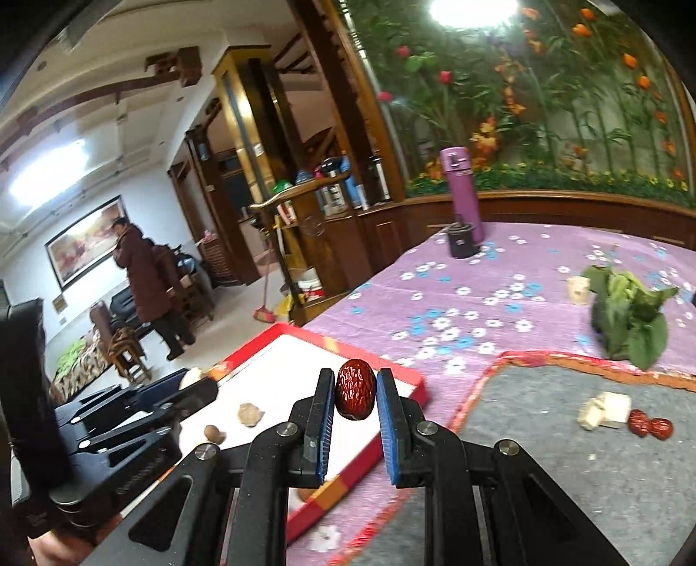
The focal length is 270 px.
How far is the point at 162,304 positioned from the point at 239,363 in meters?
2.583

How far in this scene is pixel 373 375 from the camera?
0.387ft

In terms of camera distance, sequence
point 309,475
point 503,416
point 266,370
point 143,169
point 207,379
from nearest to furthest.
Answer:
1. point 309,475
2. point 207,379
3. point 503,416
4. point 266,370
5. point 143,169

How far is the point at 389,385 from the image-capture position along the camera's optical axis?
0.104m

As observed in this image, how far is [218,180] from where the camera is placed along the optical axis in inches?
123.50

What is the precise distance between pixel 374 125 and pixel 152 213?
14.356ft

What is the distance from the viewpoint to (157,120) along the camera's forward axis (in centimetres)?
228.9

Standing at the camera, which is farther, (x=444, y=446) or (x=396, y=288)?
(x=396, y=288)

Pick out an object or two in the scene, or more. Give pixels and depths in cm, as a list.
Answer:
- wrinkled dark red date [356, 395]: 11.0 cm
- grey mat [544, 457]: 14.4 cm

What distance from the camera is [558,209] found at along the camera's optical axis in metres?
0.889

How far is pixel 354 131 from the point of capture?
1419 mm

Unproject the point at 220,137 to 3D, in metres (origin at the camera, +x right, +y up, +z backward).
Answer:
(-2.106, 2.798, -3.332)

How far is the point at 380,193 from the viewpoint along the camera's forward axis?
1611 mm

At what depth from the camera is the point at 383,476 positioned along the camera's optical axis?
0.190 meters

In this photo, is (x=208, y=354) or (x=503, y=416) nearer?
(x=503, y=416)

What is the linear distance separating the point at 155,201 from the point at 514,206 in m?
5.196

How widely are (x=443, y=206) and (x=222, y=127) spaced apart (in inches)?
143.13

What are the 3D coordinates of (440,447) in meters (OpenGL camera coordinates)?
(0.026, -0.040, -0.067)
